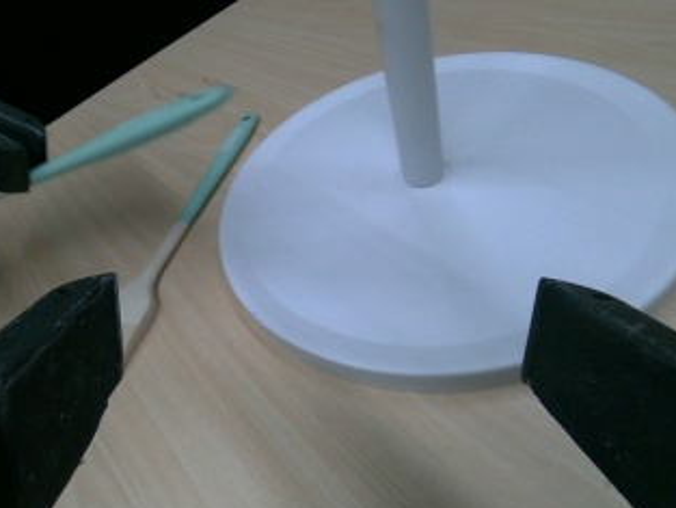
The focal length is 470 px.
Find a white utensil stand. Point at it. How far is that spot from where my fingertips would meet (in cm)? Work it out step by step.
Where the fingertips would meet: pixel (312, 286), depth ≈ 11.2 cm
White utensil stand: pixel (484, 171), depth ≈ 21.2 cm
Forward = object depth − fingertip depth = 21.2 − 11.2 = 10.0 cm
Right of the fingertips ≈ 8.6 cm
Down from the fingertips ≈ -4.6 cm
Distance = √(forward² + right² + down²) = √(10.0² + 8.6² + (-4.6)²) = 14.0 cm
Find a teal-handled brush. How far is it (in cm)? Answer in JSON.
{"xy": [137, 295], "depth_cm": 23.8}
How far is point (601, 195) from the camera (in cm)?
18.3
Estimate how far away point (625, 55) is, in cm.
24.8
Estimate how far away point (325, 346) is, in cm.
17.9
